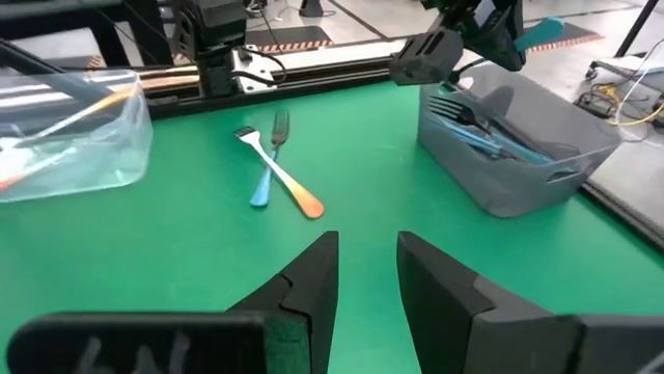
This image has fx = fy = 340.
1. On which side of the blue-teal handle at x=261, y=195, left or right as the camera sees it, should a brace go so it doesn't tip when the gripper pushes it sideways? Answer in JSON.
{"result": "left"}
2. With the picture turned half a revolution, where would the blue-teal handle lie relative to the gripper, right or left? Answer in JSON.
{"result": "right"}
